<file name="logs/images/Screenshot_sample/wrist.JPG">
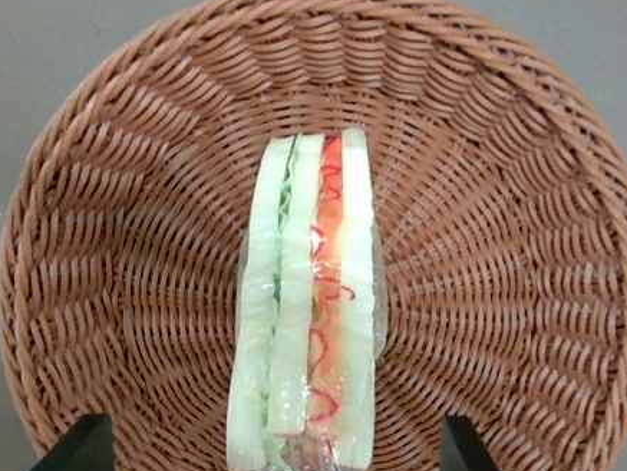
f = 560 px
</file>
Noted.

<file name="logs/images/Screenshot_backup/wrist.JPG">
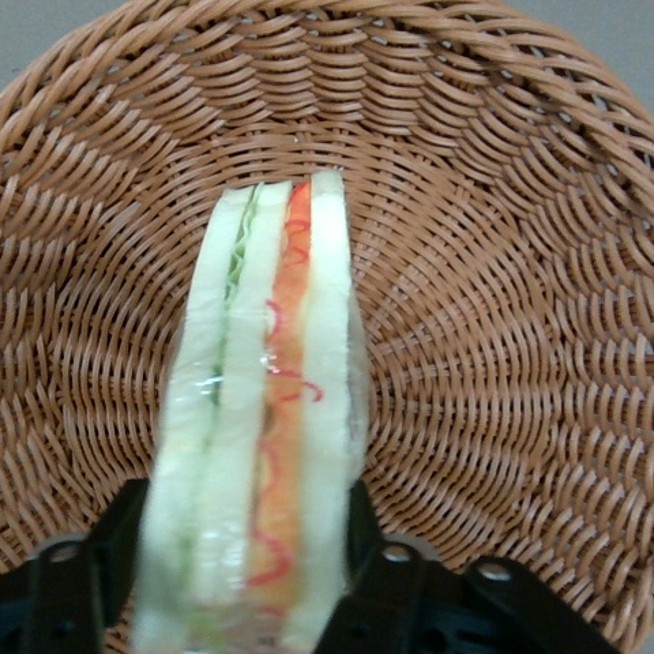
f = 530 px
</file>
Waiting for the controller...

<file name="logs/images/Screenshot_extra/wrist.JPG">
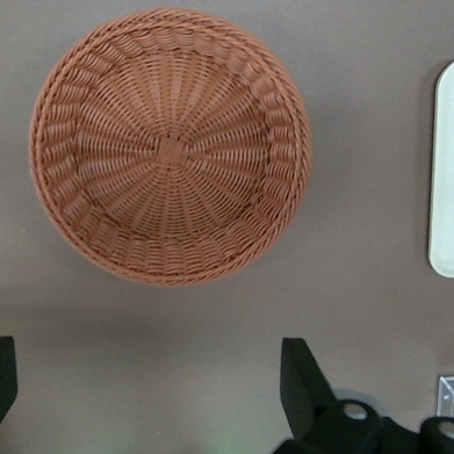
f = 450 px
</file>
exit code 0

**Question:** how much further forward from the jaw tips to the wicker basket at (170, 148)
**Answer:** Close to 356 mm.

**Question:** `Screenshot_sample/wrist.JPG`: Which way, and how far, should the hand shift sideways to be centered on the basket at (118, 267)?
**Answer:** Roughly 93 mm to the left for the basket at (118, 267).

